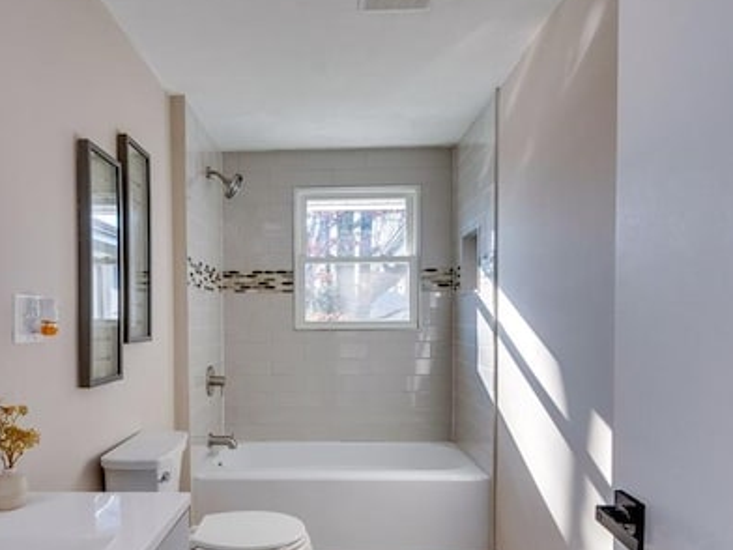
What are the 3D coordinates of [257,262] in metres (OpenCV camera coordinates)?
(-0.77, -0.08, 3.93)

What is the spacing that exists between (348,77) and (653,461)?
7.35ft

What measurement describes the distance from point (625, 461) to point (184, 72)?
2.38 m

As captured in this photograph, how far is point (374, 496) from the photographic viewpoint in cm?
297

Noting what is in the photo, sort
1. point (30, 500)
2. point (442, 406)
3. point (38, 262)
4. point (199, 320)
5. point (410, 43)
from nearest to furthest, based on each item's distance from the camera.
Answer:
point (30, 500), point (38, 262), point (410, 43), point (199, 320), point (442, 406)

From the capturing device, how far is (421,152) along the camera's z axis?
13.1ft

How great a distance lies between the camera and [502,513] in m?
2.87

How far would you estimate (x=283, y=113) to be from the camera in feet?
10.4

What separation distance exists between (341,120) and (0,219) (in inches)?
88.9

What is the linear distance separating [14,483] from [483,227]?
8.47ft

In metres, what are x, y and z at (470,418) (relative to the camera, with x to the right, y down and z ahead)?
(0.61, 0.87, 3.48)

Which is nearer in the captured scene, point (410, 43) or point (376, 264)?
point (410, 43)

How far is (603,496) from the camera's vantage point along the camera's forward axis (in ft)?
5.77

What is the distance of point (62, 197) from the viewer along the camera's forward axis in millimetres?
1655

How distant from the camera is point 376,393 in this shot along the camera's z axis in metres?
3.90

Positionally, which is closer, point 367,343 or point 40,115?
point 40,115

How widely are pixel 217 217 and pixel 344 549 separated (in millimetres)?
2165

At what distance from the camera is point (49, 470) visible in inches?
59.8

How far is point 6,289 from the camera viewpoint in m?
1.34

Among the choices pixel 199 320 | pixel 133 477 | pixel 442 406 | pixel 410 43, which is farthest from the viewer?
pixel 442 406

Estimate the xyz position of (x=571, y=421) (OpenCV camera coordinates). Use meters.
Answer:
(0.69, 0.50, 2.00)

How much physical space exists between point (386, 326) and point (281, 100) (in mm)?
1667

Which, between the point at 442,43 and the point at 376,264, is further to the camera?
the point at 376,264
